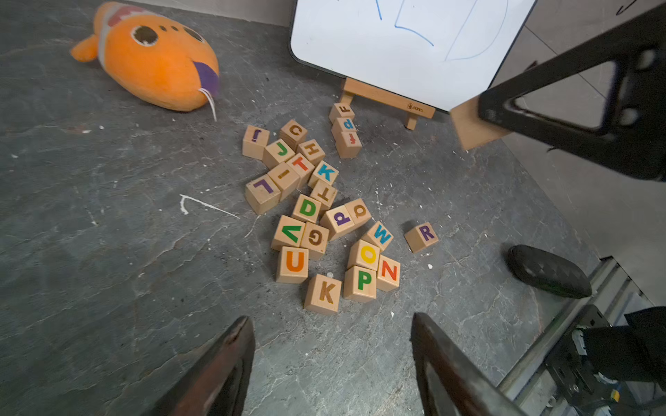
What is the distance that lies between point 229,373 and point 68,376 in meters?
0.202

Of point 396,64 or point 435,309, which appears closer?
point 435,309

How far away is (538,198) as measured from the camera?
54.4 cm

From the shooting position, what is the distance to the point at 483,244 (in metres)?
0.403

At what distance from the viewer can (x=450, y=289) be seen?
0.334 metres

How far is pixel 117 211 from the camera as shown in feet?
0.761

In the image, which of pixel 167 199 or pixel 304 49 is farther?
pixel 304 49

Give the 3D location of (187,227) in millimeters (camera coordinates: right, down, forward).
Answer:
(-154, 29, 248)

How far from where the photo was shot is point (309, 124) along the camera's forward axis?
38.2 cm

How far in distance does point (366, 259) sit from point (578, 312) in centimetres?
41.2

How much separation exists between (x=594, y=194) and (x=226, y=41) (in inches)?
32.61

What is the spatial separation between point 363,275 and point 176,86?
0.948 feet

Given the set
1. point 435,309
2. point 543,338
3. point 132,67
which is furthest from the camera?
point 543,338

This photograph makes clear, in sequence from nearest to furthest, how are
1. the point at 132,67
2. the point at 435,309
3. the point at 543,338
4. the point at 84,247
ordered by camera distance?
the point at 84,247, the point at 132,67, the point at 435,309, the point at 543,338

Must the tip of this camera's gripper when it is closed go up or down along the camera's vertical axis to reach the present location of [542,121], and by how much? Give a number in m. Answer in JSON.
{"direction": "up", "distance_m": 0.088}

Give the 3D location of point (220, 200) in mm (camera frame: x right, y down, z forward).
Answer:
(-131, 2, 273)

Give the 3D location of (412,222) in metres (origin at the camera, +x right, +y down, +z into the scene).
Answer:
(0.127, 0.035, 0.368)

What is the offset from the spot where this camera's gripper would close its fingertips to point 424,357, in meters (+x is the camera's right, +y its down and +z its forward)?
(0.030, -0.002, -0.020)

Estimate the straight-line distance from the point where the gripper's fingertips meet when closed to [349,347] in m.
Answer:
0.187

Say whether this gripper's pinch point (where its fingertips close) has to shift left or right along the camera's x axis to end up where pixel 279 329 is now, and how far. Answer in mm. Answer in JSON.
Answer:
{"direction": "left", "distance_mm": 54}

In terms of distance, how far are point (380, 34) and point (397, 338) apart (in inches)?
16.55

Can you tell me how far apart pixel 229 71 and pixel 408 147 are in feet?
1.103

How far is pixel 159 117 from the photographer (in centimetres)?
29.2

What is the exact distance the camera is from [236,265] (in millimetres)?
247

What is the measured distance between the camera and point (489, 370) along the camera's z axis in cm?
29.8

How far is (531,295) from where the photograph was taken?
38.8cm

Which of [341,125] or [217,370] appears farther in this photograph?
[341,125]
